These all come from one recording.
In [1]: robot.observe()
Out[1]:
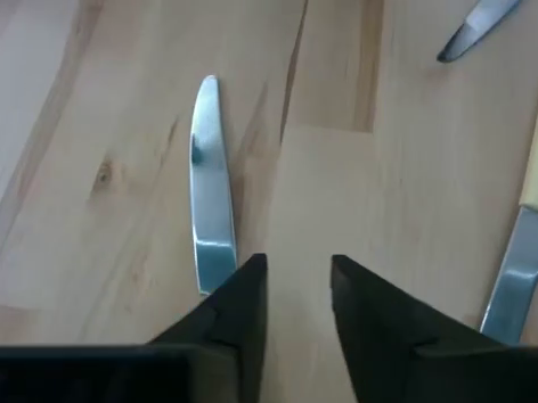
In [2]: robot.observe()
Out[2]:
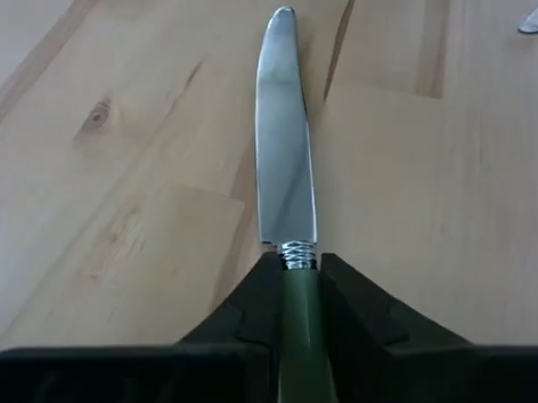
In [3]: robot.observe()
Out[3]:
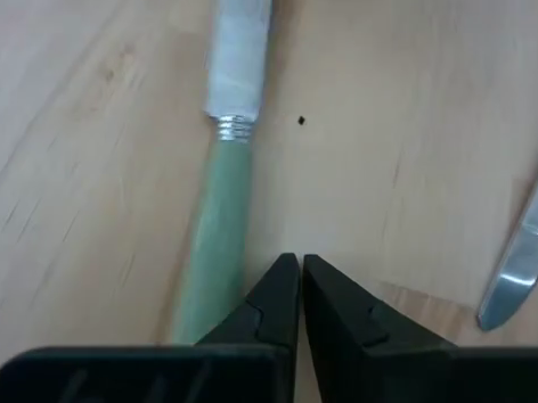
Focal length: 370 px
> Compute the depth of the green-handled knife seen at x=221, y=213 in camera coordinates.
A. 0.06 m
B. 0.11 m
B
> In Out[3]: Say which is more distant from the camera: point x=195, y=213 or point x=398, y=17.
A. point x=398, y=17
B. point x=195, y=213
A
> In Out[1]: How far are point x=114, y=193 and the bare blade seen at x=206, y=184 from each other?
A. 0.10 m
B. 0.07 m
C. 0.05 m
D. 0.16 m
C
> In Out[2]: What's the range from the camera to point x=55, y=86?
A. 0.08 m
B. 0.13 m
B
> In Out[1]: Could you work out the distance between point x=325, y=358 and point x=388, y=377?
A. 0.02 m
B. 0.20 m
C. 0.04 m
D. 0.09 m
D
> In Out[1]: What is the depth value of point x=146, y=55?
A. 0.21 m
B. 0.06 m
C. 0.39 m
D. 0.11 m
A
